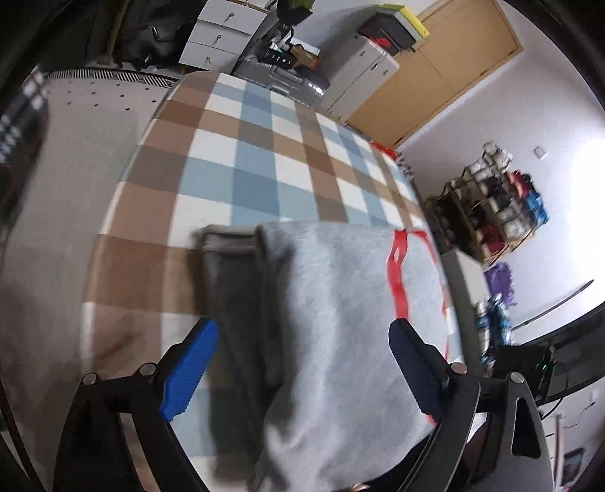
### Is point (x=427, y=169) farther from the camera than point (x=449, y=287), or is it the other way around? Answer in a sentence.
Of point (x=427, y=169) and point (x=449, y=287), the one with the larger depth is point (x=427, y=169).

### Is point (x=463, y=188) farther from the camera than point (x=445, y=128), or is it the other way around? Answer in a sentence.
Of point (x=463, y=188) and point (x=445, y=128), the one with the larger depth is point (x=445, y=128).

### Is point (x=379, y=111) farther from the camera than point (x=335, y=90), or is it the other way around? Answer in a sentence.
Of point (x=379, y=111) and point (x=335, y=90), the one with the larger depth is point (x=379, y=111).

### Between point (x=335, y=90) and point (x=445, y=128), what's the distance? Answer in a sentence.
As the crow flies, point (x=335, y=90) to point (x=445, y=128) is 3.9 ft.

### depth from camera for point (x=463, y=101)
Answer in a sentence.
Point (x=463, y=101) appears at a camera distance of 4.5 ft.

